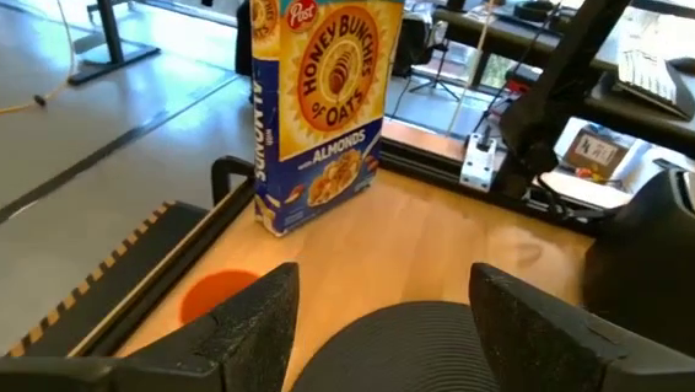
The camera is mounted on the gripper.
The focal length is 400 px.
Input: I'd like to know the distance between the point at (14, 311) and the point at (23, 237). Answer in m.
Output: 0.36
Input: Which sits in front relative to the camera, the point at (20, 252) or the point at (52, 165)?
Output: point at (20, 252)
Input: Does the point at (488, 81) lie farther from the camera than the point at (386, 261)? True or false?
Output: True
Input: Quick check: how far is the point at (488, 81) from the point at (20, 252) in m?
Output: 3.35
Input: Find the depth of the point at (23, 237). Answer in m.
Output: 1.48
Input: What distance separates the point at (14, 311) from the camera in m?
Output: 1.24
